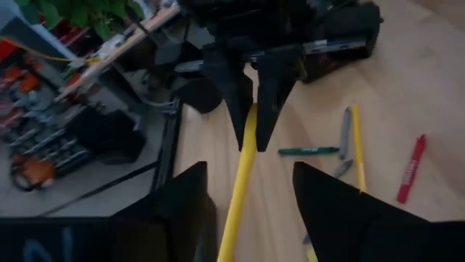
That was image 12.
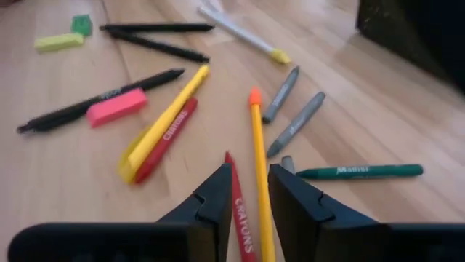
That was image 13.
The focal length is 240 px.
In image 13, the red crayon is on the left.
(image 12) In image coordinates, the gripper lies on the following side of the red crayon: left.
